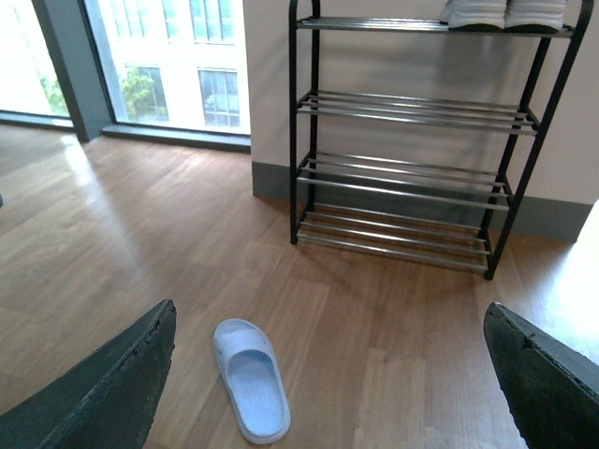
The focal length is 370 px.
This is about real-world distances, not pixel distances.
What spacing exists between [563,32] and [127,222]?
109.2cm

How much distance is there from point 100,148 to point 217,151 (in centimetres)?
50.3

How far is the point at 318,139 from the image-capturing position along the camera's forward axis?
45.29 inches

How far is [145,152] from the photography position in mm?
1543

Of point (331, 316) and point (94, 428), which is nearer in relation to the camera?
point (94, 428)

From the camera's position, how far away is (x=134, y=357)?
0.08 m

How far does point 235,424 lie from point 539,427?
23.97 inches

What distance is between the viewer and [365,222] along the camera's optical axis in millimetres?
1093

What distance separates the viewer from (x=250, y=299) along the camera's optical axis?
2.713ft

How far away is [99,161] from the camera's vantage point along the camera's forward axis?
4.788ft

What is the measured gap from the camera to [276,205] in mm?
1182

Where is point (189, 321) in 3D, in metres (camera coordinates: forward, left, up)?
(0.776, 0.230, -0.193)

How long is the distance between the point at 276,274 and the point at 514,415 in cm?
81.7

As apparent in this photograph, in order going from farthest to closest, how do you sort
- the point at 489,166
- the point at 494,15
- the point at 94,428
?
the point at 489,166 → the point at 494,15 → the point at 94,428

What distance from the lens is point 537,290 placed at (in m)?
0.85

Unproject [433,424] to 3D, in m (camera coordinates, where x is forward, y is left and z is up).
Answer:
(0.596, -0.216, -0.315)

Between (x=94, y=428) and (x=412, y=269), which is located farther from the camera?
(x=412, y=269)

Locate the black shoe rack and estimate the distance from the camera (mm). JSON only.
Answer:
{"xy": [412, 105], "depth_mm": 959}
